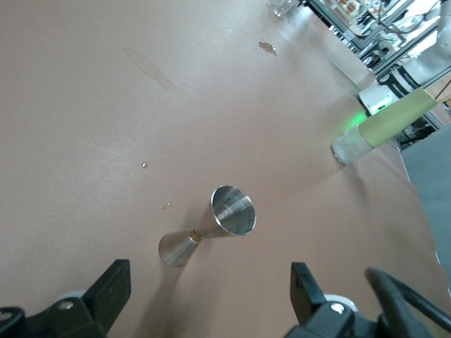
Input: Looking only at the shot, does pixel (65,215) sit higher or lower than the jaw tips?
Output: higher
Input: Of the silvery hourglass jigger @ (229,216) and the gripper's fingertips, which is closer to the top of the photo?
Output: the silvery hourglass jigger @ (229,216)
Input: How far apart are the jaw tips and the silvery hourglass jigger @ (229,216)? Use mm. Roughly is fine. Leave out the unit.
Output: 101
